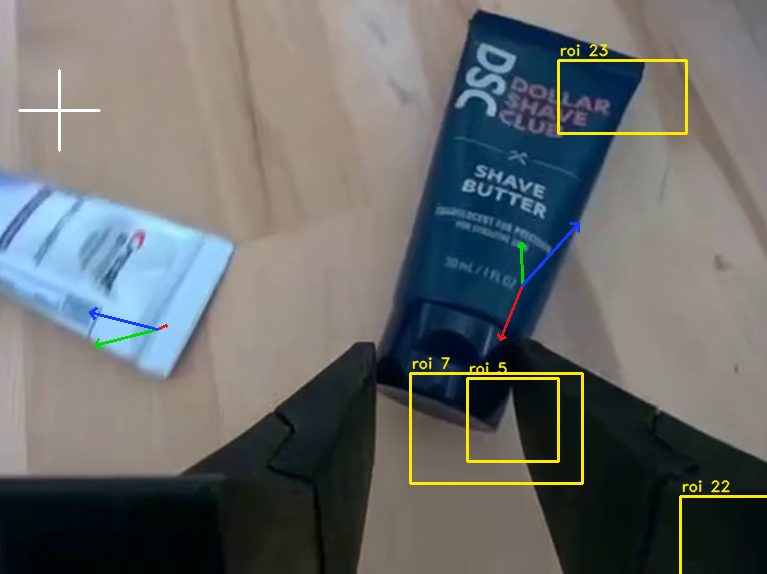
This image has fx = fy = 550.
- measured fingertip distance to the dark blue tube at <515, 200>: 3.7 cm.
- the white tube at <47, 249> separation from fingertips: 9.6 cm.
